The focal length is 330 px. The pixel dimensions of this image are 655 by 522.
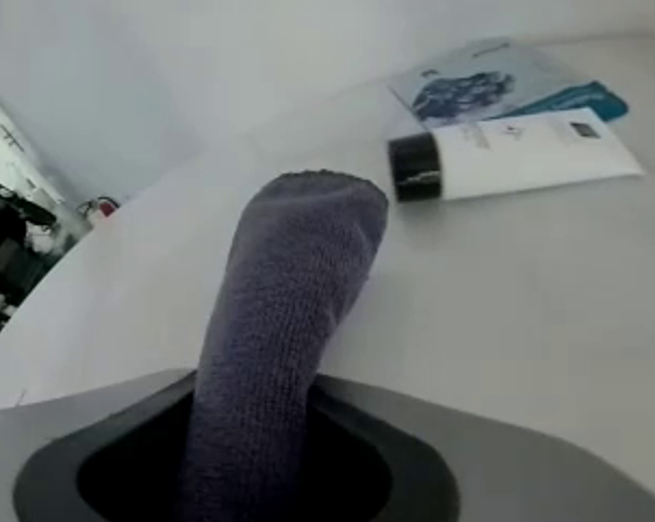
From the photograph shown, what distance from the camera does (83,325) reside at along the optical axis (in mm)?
201

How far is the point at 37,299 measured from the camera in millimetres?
252

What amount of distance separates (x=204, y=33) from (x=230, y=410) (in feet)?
1.527

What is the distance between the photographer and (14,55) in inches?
26.89

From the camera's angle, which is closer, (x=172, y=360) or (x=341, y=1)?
(x=172, y=360)

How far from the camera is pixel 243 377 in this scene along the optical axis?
8.4cm

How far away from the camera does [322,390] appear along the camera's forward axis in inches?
3.75

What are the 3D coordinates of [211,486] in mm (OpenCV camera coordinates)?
(-26, 59, 74)

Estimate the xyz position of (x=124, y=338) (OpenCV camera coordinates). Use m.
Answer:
(-0.123, 0.053, 0.179)

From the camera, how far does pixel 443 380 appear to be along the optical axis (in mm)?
117

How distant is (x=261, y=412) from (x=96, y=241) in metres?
0.307

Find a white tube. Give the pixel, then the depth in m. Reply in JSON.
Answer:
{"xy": [510, 157], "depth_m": 0.144}

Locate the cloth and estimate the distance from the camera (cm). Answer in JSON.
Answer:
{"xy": [283, 297], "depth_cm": 9.2}

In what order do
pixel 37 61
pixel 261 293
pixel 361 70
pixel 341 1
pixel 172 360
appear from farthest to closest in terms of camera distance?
1. pixel 37 61
2. pixel 361 70
3. pixel 341 1
4. pixel 172 360
5. pixel 261 293

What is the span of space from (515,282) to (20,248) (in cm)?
322.7

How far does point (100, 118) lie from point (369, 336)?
991 millimetres

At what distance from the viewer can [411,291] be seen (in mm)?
143

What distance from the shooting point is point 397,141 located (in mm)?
154

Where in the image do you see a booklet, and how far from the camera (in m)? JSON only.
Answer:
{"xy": [482, 79], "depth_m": 0.215}

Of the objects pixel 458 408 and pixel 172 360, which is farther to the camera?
pixel 172 360
